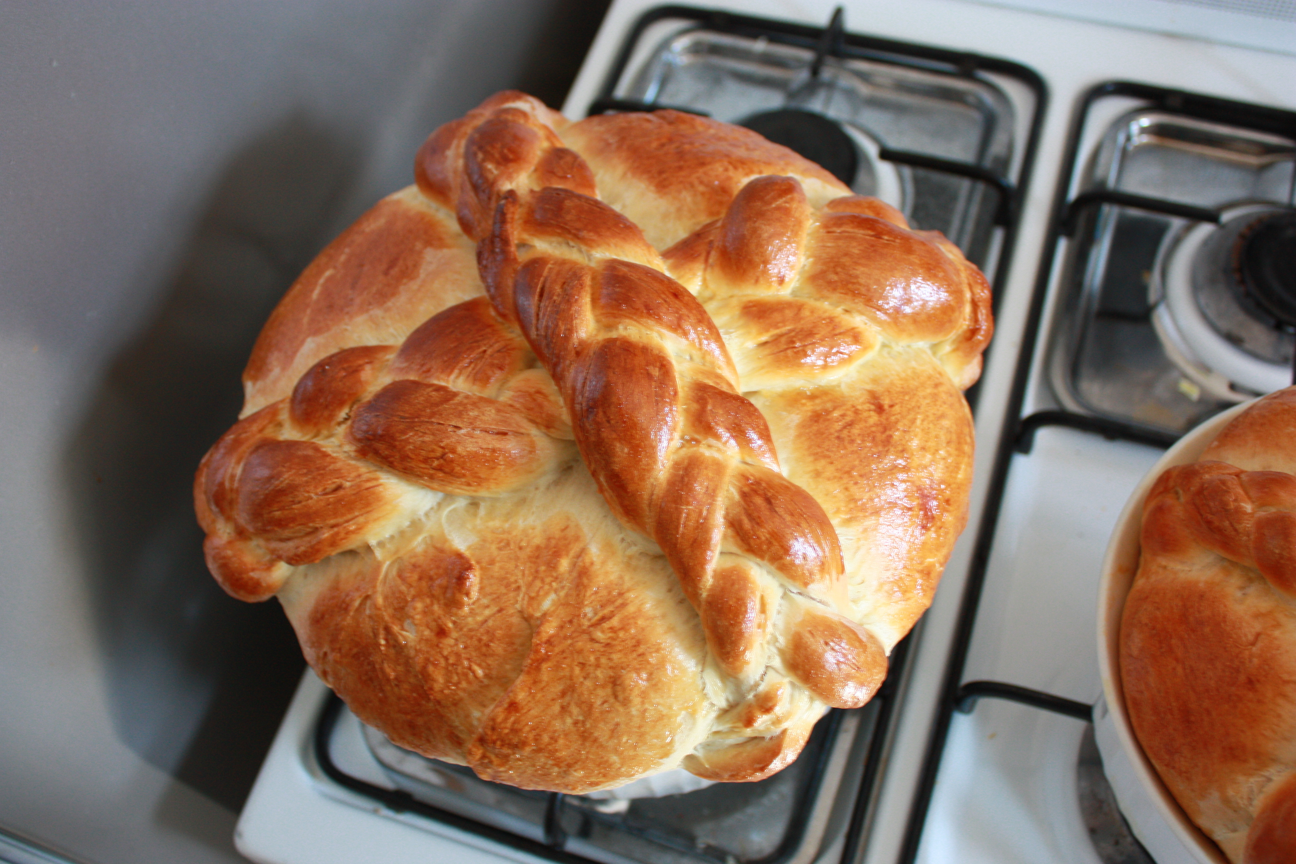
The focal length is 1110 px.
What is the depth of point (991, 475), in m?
0.485
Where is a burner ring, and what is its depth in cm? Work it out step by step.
Pixel: (834, 150)
Edge pixels: (752, 114), (907, 196)
Size in the image = sqrt((907 - 752)^2 + (196 - 114)^2) = 175 px
Actual size ≈ 9.1 cm
Depth = focal length * actual size / size in the image = 1110 * 9.1 / 175 = 57.7 cm
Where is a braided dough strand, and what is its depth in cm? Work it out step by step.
Pixel: (660, 412)
Edge pixels: (478, 127), (852, 702)
Size in the image = sqrt((852 - 478)^2 + (702 - 127)^2) = 686 px
Actual size ≈ 21.4 cm
Depth = focal length * actual size / size in the image = 1110 * 21.4 / 686 = 34.6 cm
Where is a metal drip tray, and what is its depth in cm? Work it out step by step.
Pixel: (863, 99)
Edge pixels: (638, 40), (1007, 173)
Size in the image = sqrt((1007 - 638)^2 + (173 - 40)^2) = 392 px
Actual size ≈ 21.9 cm
Depth = focal length * actual size / size in the image = 1110 * 21.9 / 392 = 62.0 cm
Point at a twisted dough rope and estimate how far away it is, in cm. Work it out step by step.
Pixel: (371, 429)
Edge pixels: (205, 530), (537, 369)
Size in the image = sqrt((537 - 205)^2 + (530 - 369)^2) = 369 px
Actual size ≈ 12.4 cm
Depth = focal length * actual size / size in the image = 1110 * 12.4 / 369 = 37.3 cm
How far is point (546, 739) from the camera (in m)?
0.352
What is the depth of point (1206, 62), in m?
0.600
